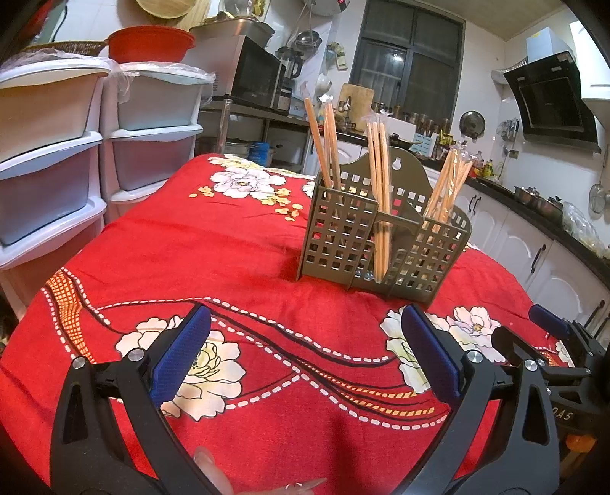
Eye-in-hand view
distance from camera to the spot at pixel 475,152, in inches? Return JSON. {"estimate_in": 70.2}
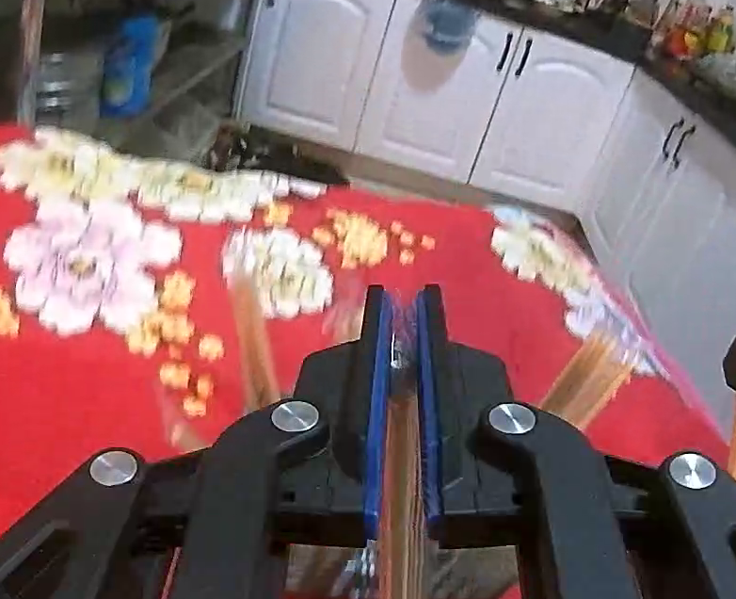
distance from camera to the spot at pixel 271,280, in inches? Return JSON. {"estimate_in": 20.9}
